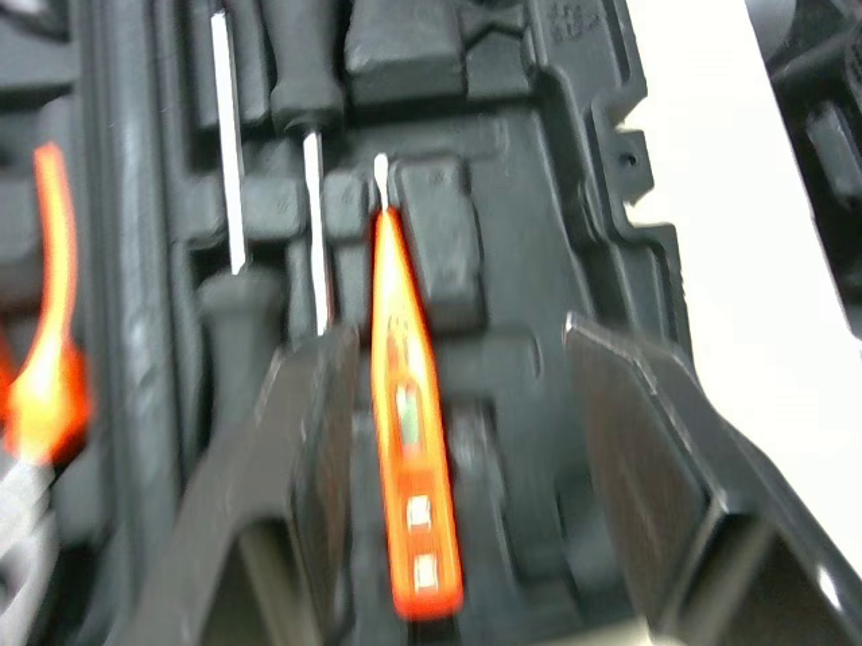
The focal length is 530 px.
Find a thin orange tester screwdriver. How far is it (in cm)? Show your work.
Position in the image: (411, 443)
Endpoints: (383, 154), (430, 618)
Apparent span = sqrt((430 - 383)^2 + (618 - 154)^2) = 466 px
Physical span ≈ 13.1 cm
Distance from the camera = focal length * physical span / apparent span = 530 * 13.1 / 466 = 14.9 cm
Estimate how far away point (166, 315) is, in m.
0.140
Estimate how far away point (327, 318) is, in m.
0.147
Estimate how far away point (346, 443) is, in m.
0.084
